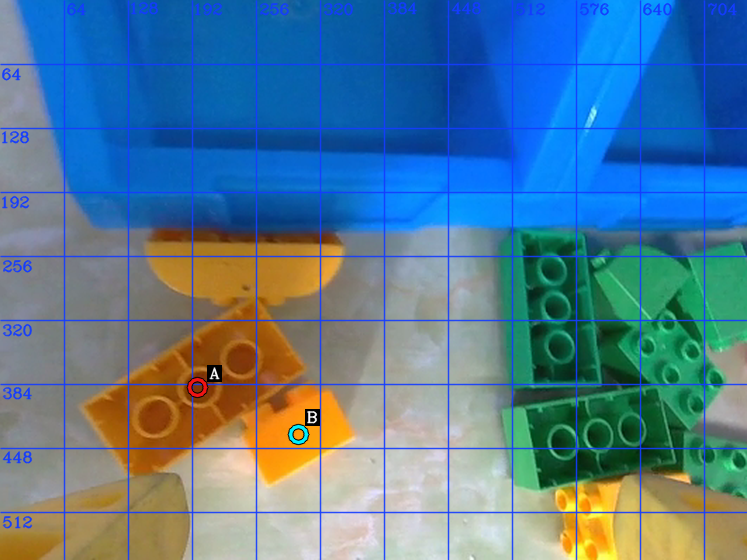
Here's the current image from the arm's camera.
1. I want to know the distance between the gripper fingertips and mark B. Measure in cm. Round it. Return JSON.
{"estimate_cm": 9}
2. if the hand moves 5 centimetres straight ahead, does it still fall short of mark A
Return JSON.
{"estimate": true}
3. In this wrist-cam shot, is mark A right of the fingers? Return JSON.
{"estimate": false}
